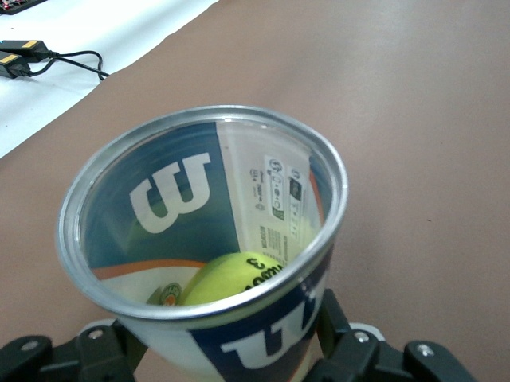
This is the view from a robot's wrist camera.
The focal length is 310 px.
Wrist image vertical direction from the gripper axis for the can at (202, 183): Up
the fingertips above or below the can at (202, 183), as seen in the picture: Below
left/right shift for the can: 0.018m to the left
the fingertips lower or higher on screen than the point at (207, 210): Lower
